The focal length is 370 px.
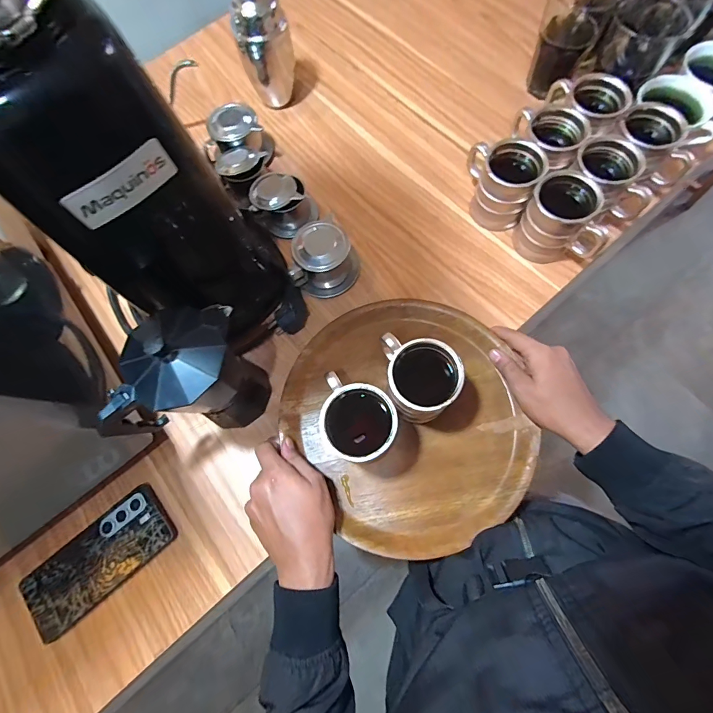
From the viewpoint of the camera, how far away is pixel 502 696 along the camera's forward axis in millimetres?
200

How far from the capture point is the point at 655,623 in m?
0.195

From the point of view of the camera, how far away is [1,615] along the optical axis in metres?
0.416

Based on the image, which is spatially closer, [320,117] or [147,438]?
[147,438]

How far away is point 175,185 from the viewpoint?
362 mm

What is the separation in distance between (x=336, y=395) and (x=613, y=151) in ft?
1.524

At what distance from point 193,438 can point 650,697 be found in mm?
451

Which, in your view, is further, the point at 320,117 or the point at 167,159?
the point at 320,117

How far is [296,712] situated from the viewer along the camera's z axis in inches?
12.21

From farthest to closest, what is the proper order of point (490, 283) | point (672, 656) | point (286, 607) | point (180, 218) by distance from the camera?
point (490, 283) → point (180, 218) → point (286, 607) → point (672, 656)

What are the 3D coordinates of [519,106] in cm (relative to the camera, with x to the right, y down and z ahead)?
(26.3, -40.3, 59.6)

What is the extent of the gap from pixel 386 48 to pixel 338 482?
725 millimetres

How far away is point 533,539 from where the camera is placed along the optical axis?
352 mm

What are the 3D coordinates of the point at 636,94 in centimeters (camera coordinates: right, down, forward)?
(37.6, -35.2, 49.5)

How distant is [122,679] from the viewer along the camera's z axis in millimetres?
383

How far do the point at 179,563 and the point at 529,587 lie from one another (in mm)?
365

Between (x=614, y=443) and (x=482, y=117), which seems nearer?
(x=614, y=443)

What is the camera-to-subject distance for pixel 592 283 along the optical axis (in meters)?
1.526

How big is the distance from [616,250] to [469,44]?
1299mm

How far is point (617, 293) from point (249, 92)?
1.591 metres

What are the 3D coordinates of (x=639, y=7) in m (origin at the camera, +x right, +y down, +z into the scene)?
(0.387, -0.477, 0.505)

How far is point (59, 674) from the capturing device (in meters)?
0.394

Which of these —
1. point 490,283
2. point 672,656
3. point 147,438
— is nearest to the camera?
point 672,656
